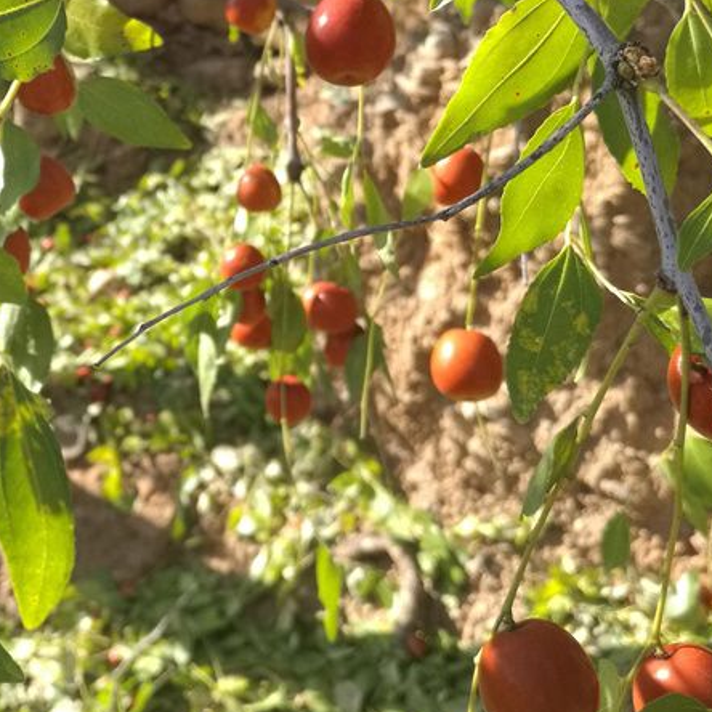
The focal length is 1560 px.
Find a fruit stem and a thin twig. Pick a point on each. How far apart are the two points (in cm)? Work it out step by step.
Fruit stem: pixel (677, 483), depth ~ 24.7 cm
Thin twig: pixel (364, 233), depth ~ 24.7 cm
Gap in the image plane ~ 6.3 cm
Depth gap = 24.7 - 24.7 = 0.0 cm
Total distance = sqrt(gap in the image plane**2 + depth gap**2) = sqrt(6.3**2 + 0.0**2) = 6.3 cm
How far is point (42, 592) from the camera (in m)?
0.318
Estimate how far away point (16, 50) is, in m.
0.272
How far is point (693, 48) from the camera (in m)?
0.366
